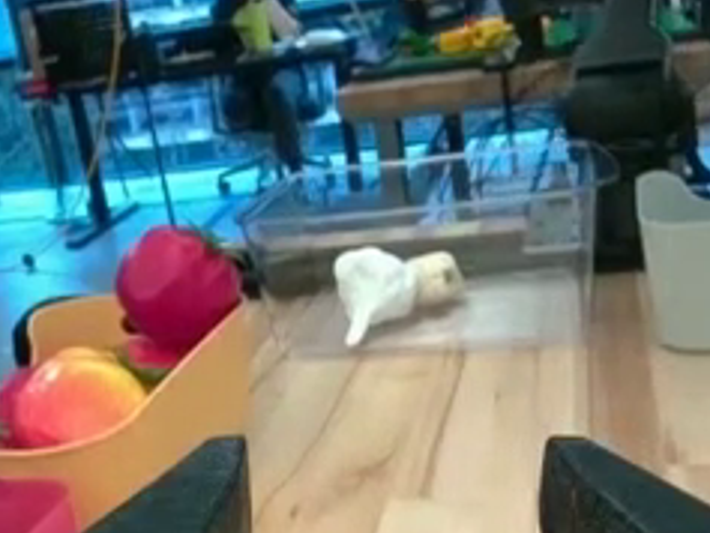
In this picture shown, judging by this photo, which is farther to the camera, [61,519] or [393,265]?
[393,265]

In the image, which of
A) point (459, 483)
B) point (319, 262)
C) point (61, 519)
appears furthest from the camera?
point (319, 262)

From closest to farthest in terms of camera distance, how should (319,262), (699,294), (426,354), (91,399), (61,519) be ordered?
(61,519) < (91,399) < (699,294) < (426,354) < (319,262)

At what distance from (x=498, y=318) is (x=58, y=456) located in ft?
1.200

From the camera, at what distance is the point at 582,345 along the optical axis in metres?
0.615

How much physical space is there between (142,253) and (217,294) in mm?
49

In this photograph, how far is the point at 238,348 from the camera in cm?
53.7

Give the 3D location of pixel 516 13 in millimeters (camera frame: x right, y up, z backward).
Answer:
(82, 130, -513)

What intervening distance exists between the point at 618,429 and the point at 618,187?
0.272 meters

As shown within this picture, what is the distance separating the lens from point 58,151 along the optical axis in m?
4.393

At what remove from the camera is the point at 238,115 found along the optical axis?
3.963 metres

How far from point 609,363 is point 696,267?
0.077 metres

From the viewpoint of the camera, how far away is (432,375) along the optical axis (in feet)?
1.976

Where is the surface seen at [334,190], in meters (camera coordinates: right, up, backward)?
(-0.018, 0.060, -0.779)

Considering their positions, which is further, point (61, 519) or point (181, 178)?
point (181, 178)

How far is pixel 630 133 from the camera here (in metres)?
0.699

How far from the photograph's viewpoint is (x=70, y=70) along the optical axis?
4087mm

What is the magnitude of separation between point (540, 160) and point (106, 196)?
12.648 feet

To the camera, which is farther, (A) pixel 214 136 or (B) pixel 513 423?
(A) pixel 214 136

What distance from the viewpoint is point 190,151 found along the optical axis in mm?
4185

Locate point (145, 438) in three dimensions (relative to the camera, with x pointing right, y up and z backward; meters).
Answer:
(-0.094, -0.077, -0.425)

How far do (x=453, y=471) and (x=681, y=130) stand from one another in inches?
13.38

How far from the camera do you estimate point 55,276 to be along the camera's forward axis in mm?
4147
